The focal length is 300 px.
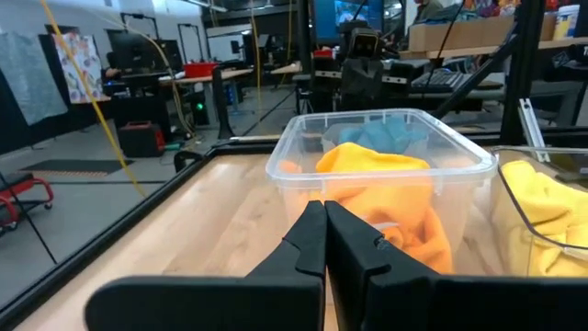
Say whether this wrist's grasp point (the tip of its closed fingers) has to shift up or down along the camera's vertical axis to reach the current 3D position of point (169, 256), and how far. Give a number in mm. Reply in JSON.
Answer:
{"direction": "down", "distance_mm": 99}

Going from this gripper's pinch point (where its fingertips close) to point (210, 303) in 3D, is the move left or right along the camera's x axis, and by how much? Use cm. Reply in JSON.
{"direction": "left", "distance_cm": 2.0}

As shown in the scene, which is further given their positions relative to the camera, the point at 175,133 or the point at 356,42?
the point at 175,133

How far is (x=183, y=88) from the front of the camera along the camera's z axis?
485.7 centimetres

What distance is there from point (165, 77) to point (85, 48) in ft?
5.99

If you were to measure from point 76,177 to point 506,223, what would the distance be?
412.8 cm

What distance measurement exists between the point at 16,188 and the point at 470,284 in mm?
3467

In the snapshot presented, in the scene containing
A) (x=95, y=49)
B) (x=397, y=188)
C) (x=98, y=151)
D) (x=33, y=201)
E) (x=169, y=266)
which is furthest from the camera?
(x=95, y=49)

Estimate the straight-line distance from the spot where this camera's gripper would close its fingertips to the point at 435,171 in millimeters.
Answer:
149

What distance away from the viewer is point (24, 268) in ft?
6.14

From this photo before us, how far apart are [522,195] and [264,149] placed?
590 mm

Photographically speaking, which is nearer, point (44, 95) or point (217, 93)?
point (217, 93)

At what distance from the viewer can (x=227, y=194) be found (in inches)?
22.53

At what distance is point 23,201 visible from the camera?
2.65 meters

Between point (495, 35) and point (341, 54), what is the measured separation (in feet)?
6.85

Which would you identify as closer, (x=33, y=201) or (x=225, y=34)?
(x=33, y=201)

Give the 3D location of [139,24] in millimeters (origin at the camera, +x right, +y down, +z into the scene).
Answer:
(-2729, -2501, 5117)

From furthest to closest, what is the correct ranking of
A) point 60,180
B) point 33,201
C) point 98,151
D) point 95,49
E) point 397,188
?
1. point 95,49
2. point 98,151
3. point 60,180
4. point 33,201
5. point 397,188

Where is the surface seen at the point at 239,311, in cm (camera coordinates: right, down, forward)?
(-0.7, 1.7, 3.5)

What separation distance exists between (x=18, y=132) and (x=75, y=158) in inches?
52.07

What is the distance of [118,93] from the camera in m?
4.29

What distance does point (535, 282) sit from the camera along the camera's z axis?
3.5 centimetres

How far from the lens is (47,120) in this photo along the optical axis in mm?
5033

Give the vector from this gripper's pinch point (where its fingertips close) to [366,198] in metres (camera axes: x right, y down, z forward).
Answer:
(0.047, 0.005, 0.137)

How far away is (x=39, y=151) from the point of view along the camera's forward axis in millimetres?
4683

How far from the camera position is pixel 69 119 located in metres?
5.44

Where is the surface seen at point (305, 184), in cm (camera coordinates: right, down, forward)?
(0.7, 1.2, 23.1)
